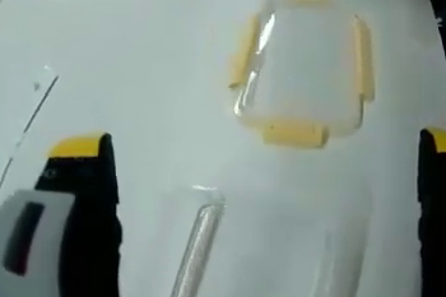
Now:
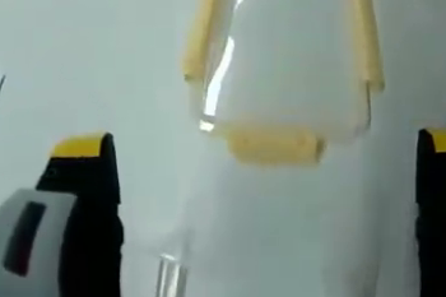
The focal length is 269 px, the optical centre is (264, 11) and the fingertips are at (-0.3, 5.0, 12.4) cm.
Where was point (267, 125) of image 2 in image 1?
[287, 119]
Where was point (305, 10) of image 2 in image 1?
[319, 45]
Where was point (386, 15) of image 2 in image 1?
[383, 52]
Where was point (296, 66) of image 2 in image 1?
[310, 82]
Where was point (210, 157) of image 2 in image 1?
[243, 141]
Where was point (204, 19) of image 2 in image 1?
[246, 48]
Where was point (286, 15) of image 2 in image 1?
[304, 48]
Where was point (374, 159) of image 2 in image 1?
[364, 148]
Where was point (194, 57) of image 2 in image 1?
[239, 73]
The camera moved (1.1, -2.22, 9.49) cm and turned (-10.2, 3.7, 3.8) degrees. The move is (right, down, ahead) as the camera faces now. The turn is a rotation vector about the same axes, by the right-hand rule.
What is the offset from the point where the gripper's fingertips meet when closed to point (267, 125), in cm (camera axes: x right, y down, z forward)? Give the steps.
Same point in image 1: (287, 119)
Lens distortion: small
Without the rotation = (287, 119) rotated by (10.2, -3.7, -3.8) degrees = (274, 65)
Parallax in y = 65 - 125 = -60 px
Pixels from centre = 65 - 11 = 54 px
Depth = (focal length · move down - pixels from centre · move ahead) / parallax = (269 · (-2.22) - 54 · 9.49) / (-60) = (-597.18 - 512.46) / (-60) = -1109.64 / (-60) = 18.5 cm
Right of the camera ≈ 0.2 cm
Down from the camera ≈ 8.3 cm
From the fingertips = (right, down, depth) - fingertips = (0.2, 8.3, 18.5) - (-0.3, 5.0, 12.4) = (0.5, 3.3, 6.1) cm
If I closed now, would that point be between the fingertips? no
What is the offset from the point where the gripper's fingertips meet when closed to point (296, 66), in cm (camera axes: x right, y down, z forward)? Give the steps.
Same point in image 1: (310, 82)
Lens distortion: small
Without the rotation = (310, 82) rotated by (10.2, -3.7, -3.8) degrees = (294, 30)
Parallax in y = 30 - 66 = -36 px
Pixels from centre = 30 - 11 = 19 px
Depth = (focal length · move down - pixels from centre · move ahead) / parallax = (269 · (-2.22) - 19 · 9.49) / (-36) = (-597.18 - 180.31) / (-36) = -777.49 / (-36) = 21.6 cm
Right of the camera = (x - centre x) · depth / focal length = (296 - 264) · 21.6 / 269 = 2.6 cm
Down from the camera = (y - centre y) · depth / focal length = (66 - 11) · 21.6 / 269 = 4.4 cm
From the fingertips = (right, down, depth) - fingertips = (2.6, 4.4, 21.6) - (-0.3, 5.0, 12.4) = (2.9, -0.6, 9.2) cm
If I closed now, would that point be between the fingertips? no
